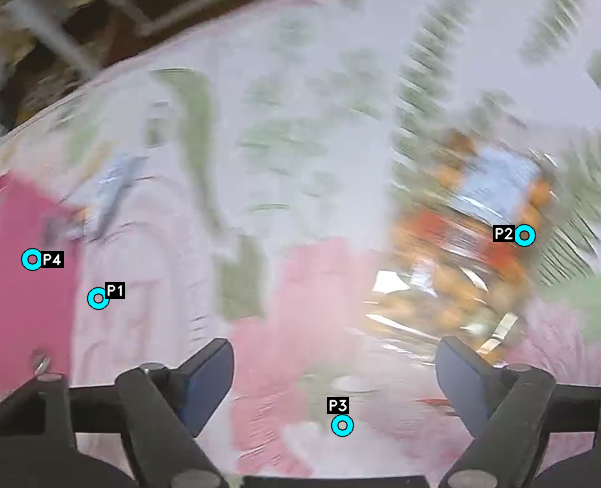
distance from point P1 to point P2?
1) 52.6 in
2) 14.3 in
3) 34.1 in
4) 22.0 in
2
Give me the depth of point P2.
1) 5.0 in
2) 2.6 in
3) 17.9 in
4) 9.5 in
4
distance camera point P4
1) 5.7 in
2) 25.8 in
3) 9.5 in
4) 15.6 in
4
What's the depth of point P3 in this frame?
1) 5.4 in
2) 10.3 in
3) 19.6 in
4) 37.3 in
2
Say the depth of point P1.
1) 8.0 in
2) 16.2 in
2
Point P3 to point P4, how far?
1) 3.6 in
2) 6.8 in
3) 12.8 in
3
